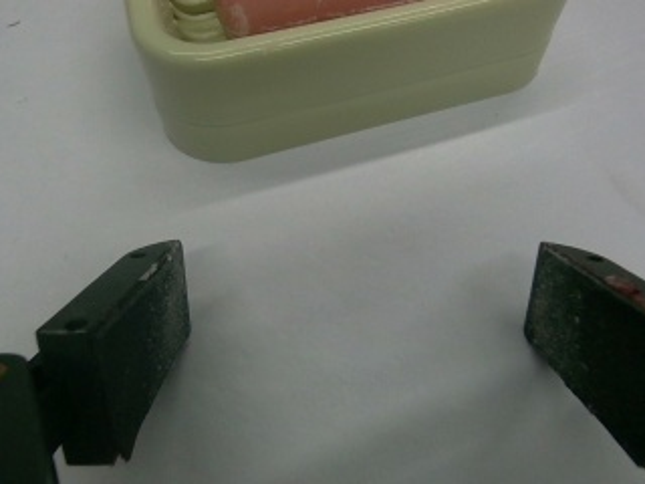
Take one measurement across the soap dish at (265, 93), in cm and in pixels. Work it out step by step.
Real span ≈ 11.1 cm
Opposite edges: (150, 80), (529, 80)
Apparent span = 529 - 150 = 379 px
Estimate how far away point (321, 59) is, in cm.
10.6
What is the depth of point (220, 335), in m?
0.10
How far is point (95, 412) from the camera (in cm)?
6.2
